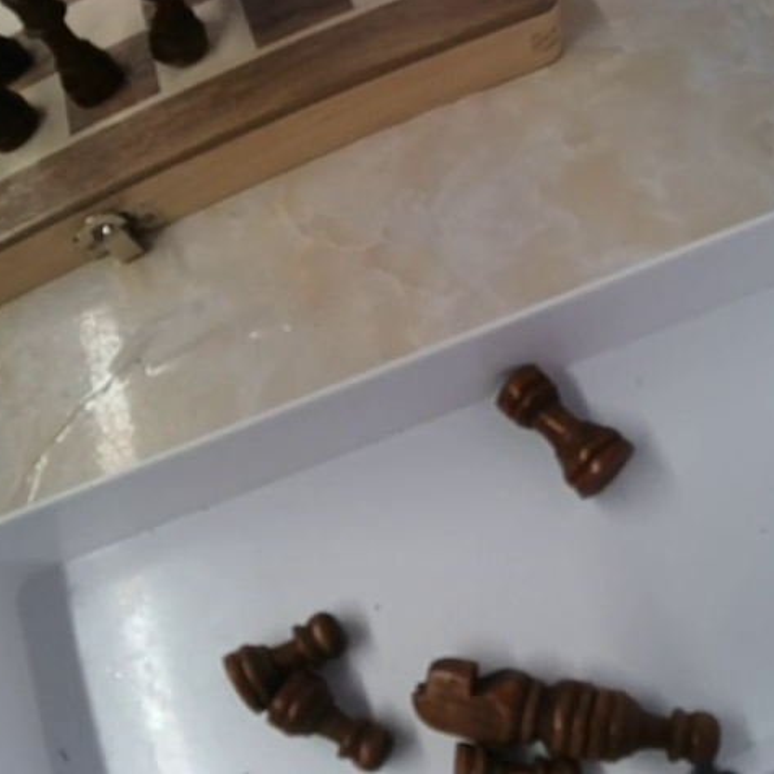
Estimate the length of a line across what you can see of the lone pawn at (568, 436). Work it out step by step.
Actual size ≈ 3.4 cm
Endpoints: (505, 381), (615, 477)
Size in pixels = √((615 - 505)² + (477 - 381)²) = 146 px
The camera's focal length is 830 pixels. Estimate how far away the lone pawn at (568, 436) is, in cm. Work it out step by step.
Distance = focal length · actual size / size in pixels = 830 · 3.4 / 146 = 19.3 cm
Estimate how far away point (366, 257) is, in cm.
22.4
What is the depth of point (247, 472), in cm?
19.3
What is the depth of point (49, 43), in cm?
20.7
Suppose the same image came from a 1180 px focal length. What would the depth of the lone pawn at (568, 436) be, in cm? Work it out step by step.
Distance = focal length · actual size / size in pixels = 1180 · 3.4 / 146 = 27.5 cm
